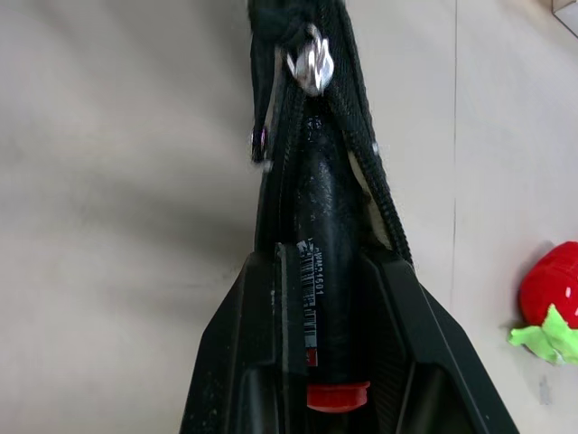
Question: Which is nearer to the camera, would you say: the surface at (192, 135) or the surface at (266, 220)?
Answer: The surface at (266, 220), by the look of it.

Question: what depth is the surface at (519, 326) at
Answer: Estimated at 32.3 cm.

Question: Let me know the depth of the surface at (55, 132).
Answer: Maybe 14.7 cm.

Question: what is distance of the surface at (337, 89) to the camera
Answer: It's roughly 8.7 cm from the lens.

